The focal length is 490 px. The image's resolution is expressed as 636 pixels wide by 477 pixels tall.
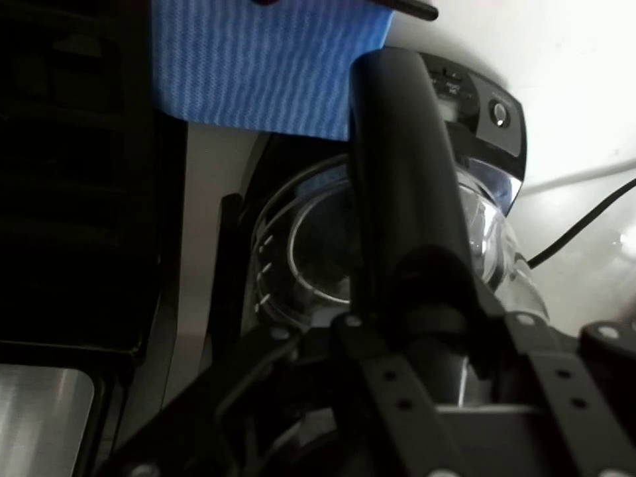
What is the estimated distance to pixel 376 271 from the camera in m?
0.149

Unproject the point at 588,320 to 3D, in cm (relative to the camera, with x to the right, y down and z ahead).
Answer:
(26.0, 7.9, 46.4)

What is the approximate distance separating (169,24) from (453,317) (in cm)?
19.4

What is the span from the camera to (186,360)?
481mm

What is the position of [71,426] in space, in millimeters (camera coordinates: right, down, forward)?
(-131, 100, 260)

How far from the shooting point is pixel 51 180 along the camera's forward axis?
280mm

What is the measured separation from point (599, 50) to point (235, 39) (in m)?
0.204

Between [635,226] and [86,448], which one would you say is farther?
[635,226]

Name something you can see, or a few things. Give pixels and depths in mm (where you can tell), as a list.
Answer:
- smooth black handle [405,172]: 157 mm
- small rounded clear-glass coffee pot [322,258]

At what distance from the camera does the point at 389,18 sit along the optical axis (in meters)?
0.245

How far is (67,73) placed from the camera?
0.814 feet

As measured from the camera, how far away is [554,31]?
0.877ft

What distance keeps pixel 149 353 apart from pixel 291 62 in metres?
0.220

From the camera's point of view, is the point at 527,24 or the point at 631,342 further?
the point at 527,24

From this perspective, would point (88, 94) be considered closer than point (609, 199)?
Yes

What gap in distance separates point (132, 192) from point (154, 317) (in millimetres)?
99

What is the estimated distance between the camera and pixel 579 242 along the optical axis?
0.387 m

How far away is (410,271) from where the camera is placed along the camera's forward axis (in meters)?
0.144
